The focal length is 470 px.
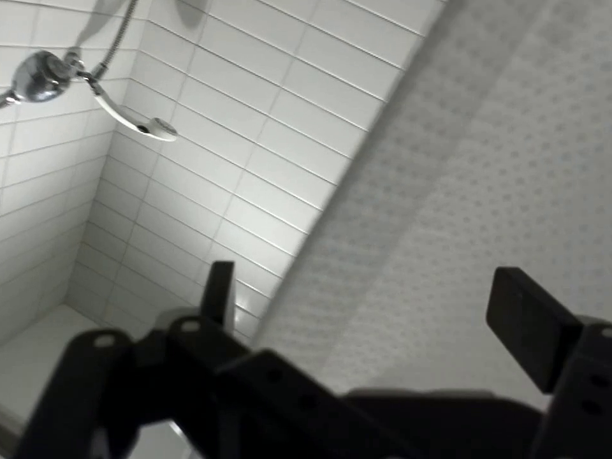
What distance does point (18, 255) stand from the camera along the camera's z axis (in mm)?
1100

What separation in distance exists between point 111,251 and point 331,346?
126.5 centimetres

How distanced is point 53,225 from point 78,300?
362mm

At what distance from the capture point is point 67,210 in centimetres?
121.3

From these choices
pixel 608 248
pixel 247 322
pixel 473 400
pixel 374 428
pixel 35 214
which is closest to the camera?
pixel 374 428

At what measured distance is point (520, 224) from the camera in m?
0.223

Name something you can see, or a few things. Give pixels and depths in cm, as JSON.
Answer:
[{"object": "white hand shower", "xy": [159, 129], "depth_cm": 102.9}]

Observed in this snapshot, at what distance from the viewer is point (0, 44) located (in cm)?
75.0

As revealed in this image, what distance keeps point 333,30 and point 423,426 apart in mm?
1049

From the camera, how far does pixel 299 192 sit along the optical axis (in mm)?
1167

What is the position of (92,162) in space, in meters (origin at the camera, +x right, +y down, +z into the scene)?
(-0.563, -0.177, 1.199)

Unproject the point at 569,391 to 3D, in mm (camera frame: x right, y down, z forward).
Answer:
(49, 30, 90)

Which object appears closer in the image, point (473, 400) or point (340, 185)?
point (473, 400)

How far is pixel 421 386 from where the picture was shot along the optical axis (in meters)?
0.263

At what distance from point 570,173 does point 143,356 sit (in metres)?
0.190

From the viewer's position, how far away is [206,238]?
127.2 cm

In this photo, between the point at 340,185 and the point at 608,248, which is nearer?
the point at 340,185

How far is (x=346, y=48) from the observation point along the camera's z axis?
1.032 metres
